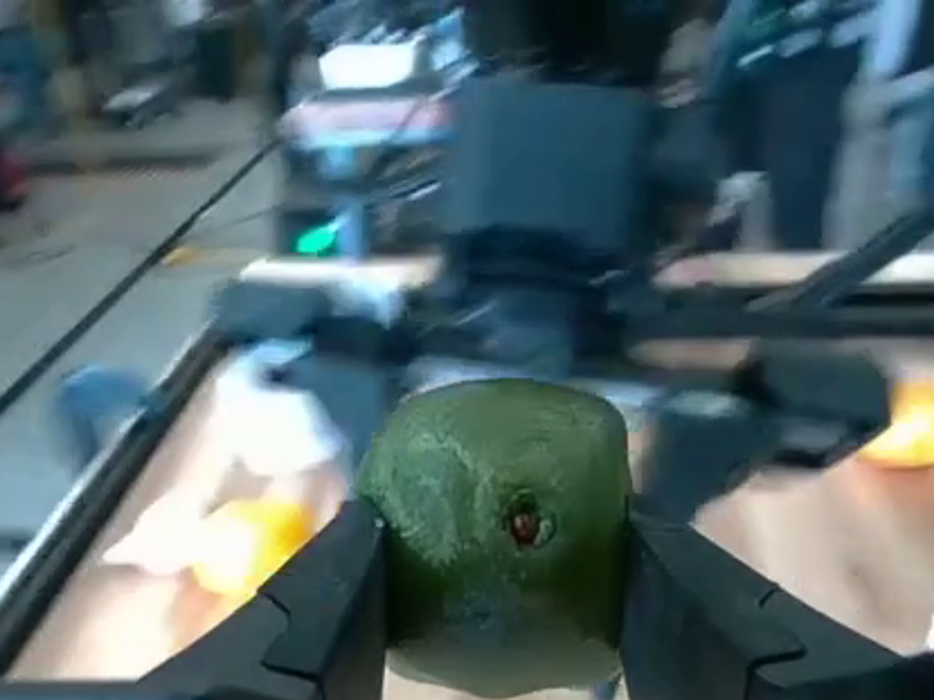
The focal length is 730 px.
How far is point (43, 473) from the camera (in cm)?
197.8
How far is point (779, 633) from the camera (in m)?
0.066
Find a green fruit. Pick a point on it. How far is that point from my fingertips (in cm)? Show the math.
Where the fingertips would meet: at (497, 538), depth ≈ 11.0 cm
Green fruit: at (494, 471), depth ≈ 9.6 cm
Ahead = object depth - fingertip depth = 9.6 - 11.0 = -1.4 cm
Right of the fingertips ≈ -0.2 cm
Down from the fingertips ≈ -1.1 cm
Distance = √(ahead² + right² + down²) = √((-1.4)² + (-0.2)² + (-1.1)²) = 1.8 cm
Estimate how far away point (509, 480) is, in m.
0.096
